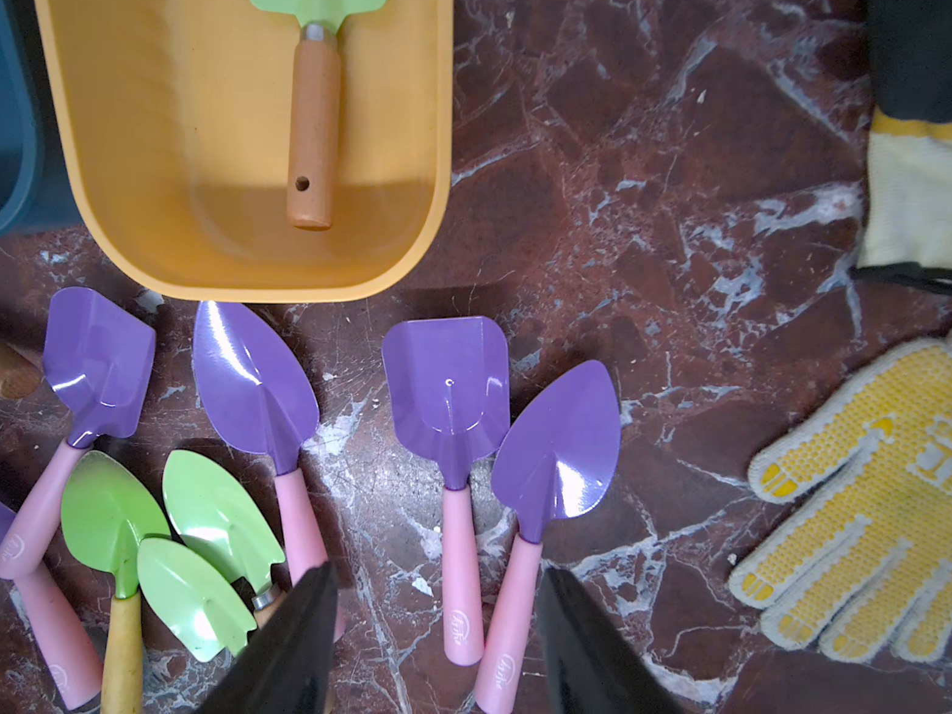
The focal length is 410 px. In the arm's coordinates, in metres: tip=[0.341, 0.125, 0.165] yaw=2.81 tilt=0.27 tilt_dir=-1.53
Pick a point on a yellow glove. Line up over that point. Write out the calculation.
Yellow glove: at (873, 567)
Spot straight below the gripper: (463, 388)
Gap right in the picture ~ 0.244 m
Gap up in the picture ~ -0.098 m
Picture right, in the arm's axes = (cos(yaw), sin(yaw)) = (cos(2.81), sin(2.81)) = (-0.946, 0.326)
Picture up, in the arm's axes = (-sin(yaw), cos(yaw)) = (-0.326, -0.946)
Move = gap right * picture right + gap up * picture up = 0.244 * (-0.946, 0.326) + (-0.098) * (-0.326, -0.946) = (-0.199, 0.172) m
Goal = tip + move = (0.341, 0.125) + (-0.199, 0.172) = (0.142, 0.297) m
Distance to move = sqrt((-0.199)**2 + 0.172**2) = 0.263 m
Already lined up (within 0.02 m)? 0.263 >= 0.02, so no
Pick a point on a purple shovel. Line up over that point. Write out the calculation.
Purple shovel: at (446, 359)
Spot straight below the gripper: (463, 388)
Gap right in the picture ~ -0.010 m
Gap up in the picture ~ 0.017 m
Picture right, in the arm's axes = (cos(yaw), sin(yaw)) = (cos(2.81), sin(2.81)) = (-0.946, 0.326)
Picture up, in the arm's axes = (-sin(yaw), cos(yaw)) = (-0.326, -0.946)
Move = gap right * picture right + gap up * picture up = -0.010 * (-0.946, 0.326) + 0.017 * (-0.326, -0.946) = (0.004, -0.019) m
Goal = tip + move = (0.341, 0.125) + (0.004, -0.019) = (0.345, 0.106) m
Distance to move = sqrt(0.004**2 + (-0.019)**2) = 0.019 m
Already lined up (within 0.02 m)? 0.019 < 0.02, so yes
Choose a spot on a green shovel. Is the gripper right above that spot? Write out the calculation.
Green shovel: at (113, 514)
Spot straight below the gripper: (463, 388)
Gap right in the picture ~ -0.241 m
Gap up in the picture ~ -0.095 m
Picture right, in the arm's axes = (cos(yaw), sin(yaw)) = (cos(2.81), sin(2.81)) = (-0.946, 0.326)
Picture up, in the arm's axes = (-sin(yaw), cos(yaw)) = (-0.326, -0.946)
Move = gap right * picture right + gap up * picture up = -0.241 * (-0.946, 0.326) + (-0.095) * (-0.326, -0.946) = (0.259, 0.011) m
Goal = tip + move = (0.341, 0.125) + (0.259, 0.011) = (0.600, 0.136) m
Distance to move = sqrt(0.259**2 + 0.011**2) = 0.259 m
Lined up (within 0.02 m)? 0.259 >= 0.02, so no
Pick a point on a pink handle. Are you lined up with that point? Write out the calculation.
Pink handle: at (35, 524)
Spot straight below the gripper: (463, 388)
Gap right in the picture ~ -0.282 m
Gap up in the picture ~ -0.095 m
Picture right, in the arm's axes = (cos(yaw), sin(yaw)) = (cos(2.81), sin(2.81)) = (-0.946, 0.326)
Picture up, in the arm's axes = (-sin(yaw), cos(yaw)) = (-0.326, -0.946)
Move = gap right * picture right + gap up * picture up = -0.282 * (-0.946, 0.326) + (-0.095) * (-0.326, -0.946) = (0.298, -0.002) m
Goal = tip + move = (0.341, 0.125) + (0.298, -0.002) = (0.639, 0.123) m
Distance to move = sqrt(0.298**2 + (-0.002)**2) = 0.298 m
Lined up (within 0.02 m)? 0.298 >= 0.02, so no
